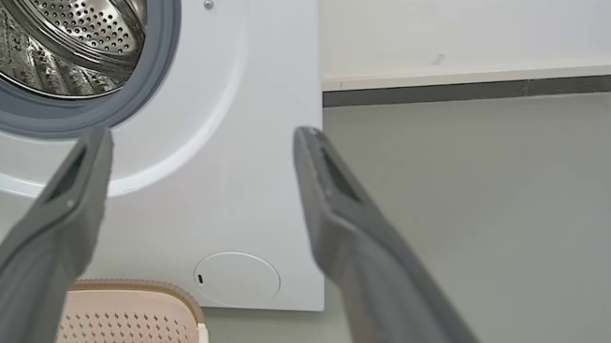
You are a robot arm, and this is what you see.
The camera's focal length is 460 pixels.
What's the depth to the spot at x=205, y=112?
It's roughly 48.7 centimeters from the lens.
Quick sanity check: the spot at x=101, y=311 more than 20 centimeters out from the camera? Write 1 for yes and 0 for no.
1
What is the distance between the camera and the spot at x=175, y=197?
Somewhere near 53.9 centimeters.
I want the one farther from the camera, the spot at x=21, y=150 or the spot at x=275, y=62.
The spot at x=21, y=150 is further.
How far would I have to move to get from the spot at x=57, y=7 to the spot at x=175, y=197 in a straight line?
The distance is about 50.9 centimeters.
